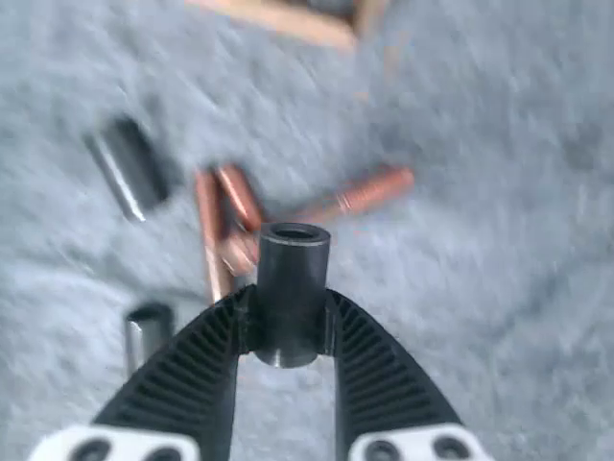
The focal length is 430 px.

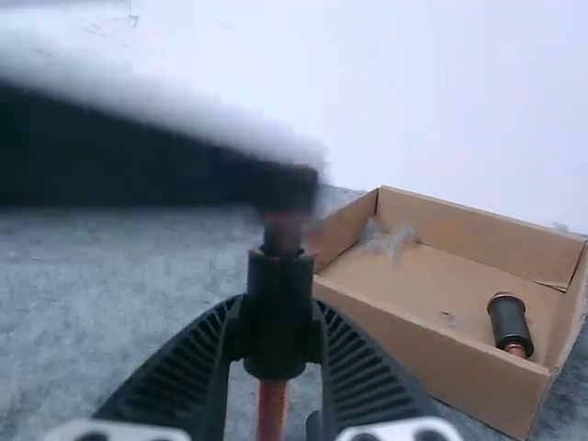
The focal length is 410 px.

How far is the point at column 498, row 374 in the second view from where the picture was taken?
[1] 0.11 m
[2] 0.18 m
2
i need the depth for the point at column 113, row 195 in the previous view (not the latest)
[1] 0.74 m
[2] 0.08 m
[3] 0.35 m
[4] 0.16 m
4
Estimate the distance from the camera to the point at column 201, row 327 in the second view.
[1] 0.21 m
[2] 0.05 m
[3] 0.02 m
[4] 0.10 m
4
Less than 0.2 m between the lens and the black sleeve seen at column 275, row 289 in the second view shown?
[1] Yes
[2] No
1
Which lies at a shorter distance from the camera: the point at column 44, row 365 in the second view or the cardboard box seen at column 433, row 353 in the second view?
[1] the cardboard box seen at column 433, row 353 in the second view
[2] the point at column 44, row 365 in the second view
1
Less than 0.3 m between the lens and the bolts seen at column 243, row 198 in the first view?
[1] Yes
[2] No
1
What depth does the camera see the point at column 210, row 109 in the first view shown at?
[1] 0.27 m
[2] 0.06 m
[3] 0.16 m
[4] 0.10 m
3
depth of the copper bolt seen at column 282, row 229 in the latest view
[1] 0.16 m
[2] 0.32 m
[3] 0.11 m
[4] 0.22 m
3
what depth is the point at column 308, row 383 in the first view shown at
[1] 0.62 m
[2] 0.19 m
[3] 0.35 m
2
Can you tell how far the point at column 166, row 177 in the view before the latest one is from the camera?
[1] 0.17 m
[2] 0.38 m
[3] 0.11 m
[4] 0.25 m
1
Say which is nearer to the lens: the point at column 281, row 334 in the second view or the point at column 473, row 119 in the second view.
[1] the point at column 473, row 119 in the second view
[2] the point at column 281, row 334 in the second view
2
